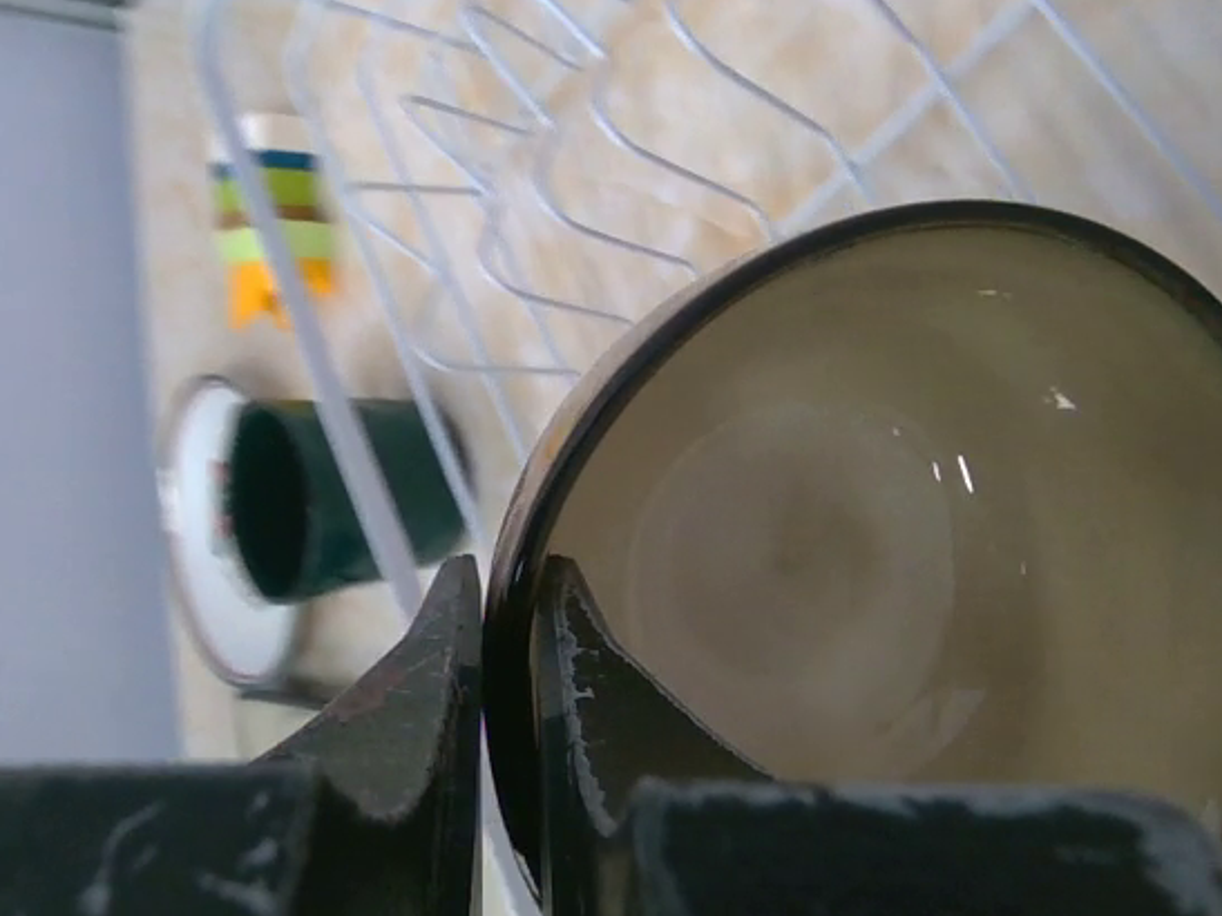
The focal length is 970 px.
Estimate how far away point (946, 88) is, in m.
0.27
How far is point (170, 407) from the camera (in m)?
0.71
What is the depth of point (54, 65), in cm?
74.8
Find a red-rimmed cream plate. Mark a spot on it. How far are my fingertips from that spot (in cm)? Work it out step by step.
Where the fingertips would meet: pixel (520, 576), depth ≈ 14.9 cm
Red-rimmed cream plate: pixel (240, 626), depth ≈ 64.9 cm
Ahead = object depth - fingertip depth = 64.9 - 14.9 = 50.0 cm
Right of the fingertips ≈ -20.2 cm
Down from the fingertips ≈ 10.4 cm
Straight-line distance = √(ahead² + right² + down²) = √(50.0² + (-20.2)² + 10.4²) = 54.9 cm
